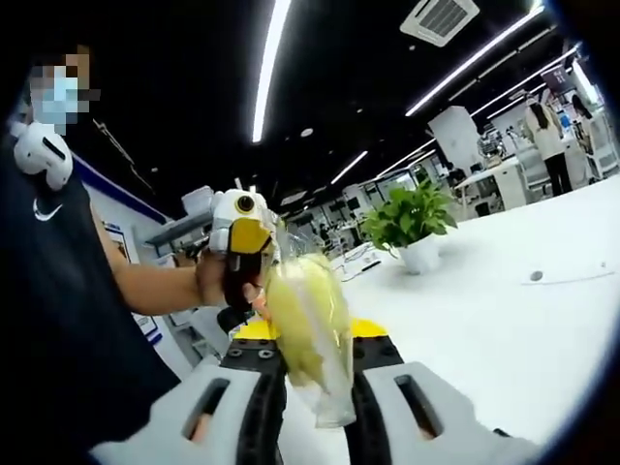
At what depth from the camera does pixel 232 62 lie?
4.748 ft

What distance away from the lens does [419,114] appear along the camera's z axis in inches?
157.83

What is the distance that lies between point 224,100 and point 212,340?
96.62 inches

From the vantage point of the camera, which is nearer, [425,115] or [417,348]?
[417,348]

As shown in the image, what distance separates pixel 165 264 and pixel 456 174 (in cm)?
553.8

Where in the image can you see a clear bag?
[329, 402]

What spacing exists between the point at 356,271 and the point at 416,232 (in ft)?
1.766

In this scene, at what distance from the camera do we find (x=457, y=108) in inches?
136.64

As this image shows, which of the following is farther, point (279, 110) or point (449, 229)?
point (279, 110)

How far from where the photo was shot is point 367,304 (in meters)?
0.653

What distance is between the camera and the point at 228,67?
1482 mm

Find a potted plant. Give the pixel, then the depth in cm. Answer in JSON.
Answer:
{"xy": [412, 218], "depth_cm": 60.8}

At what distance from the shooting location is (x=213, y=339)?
41.46 inches

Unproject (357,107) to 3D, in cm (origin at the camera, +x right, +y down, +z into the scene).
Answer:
(82.6, -219.0, 311.8)

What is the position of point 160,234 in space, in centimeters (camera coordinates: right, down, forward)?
(-178.9, 6.7, 192.6)

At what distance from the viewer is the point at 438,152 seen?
4.436 metres

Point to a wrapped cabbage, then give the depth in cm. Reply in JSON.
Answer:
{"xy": [308, 320], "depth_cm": 7.2}

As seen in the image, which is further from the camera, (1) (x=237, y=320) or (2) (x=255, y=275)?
(1) (x=237, y=320)

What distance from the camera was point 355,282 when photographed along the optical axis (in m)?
0.955

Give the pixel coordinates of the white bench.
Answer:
(504, 320)

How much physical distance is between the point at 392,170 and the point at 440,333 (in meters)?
5.337
